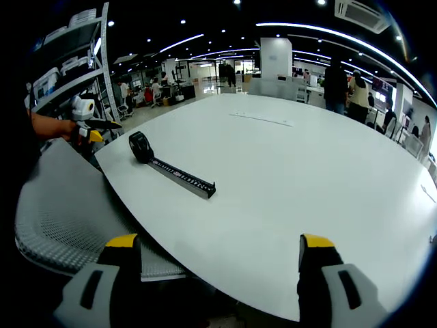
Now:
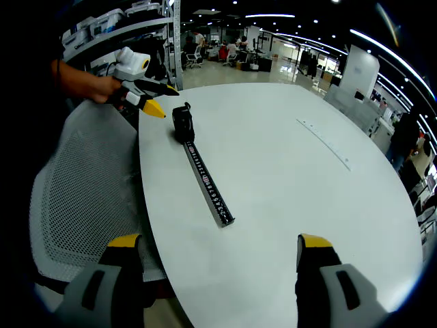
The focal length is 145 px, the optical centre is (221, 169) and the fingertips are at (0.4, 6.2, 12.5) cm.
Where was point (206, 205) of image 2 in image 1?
[186, 190]
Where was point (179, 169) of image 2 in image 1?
[150, 179]
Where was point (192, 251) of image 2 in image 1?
[192, 227]
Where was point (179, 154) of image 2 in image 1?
[146, 171]
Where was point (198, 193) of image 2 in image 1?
[174, 186]
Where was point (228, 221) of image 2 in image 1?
[210, 189]
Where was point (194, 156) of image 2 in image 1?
[160, 164]
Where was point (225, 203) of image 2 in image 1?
[202, 179]
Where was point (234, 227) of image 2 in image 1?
[218, 193]
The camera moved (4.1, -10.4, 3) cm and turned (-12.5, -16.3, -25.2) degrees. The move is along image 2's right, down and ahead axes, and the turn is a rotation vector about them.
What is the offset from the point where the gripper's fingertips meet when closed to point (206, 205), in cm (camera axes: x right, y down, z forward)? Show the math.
In image 1: (186, 190)
Lens distortion: small
With the camera's turn undone = (186, 190) rotated by (12.5, 16.3, 25.2) degrees = (228, 151)
Parallax in y = 151 - 205 = -54 px
Pixels from centre = 151 - 169 = -18 px
Depth = (focal length · move down - pixels from centre · move ahead) / parallax = (145 · (-10.4) - (-18) · 3) / (-54) = (-1508 - (-54)) / (-54) = -1454 / (-54) = 26.9 cm
Right of the camera = (x - centre x) · depth / focal length = (206 - 221) · 26.9 / 145 = -2.8 cm
Down from the camera = (y - centre y) · depth / focal length = (205 - 169) · 26.9 / 145 = 6.7 cm
From the fingertips = (right, down, depth) - fingertips = (-2.8, 6.7, 26.9) - (0.4, 6.2, 12.5) = (-3.2, 0.5, 14.4) cm
Between the fingers? no
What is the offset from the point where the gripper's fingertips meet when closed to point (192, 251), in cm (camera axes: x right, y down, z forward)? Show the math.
In image 1: (192, 227)
Lens distortion: too large to triangulate
Depth ≈ 21.3 cm
Right of the camera ≈ -4.9 cm
Down from the camera ≈ 13.7 cm
From the fingertips = (right, down, depth) - fingertips = (-4.9, 13.7, 21.3) - (0.4, 6.2, 12.5) = (-5.3, 7.5, 8.8) cm
Between the fingers? no
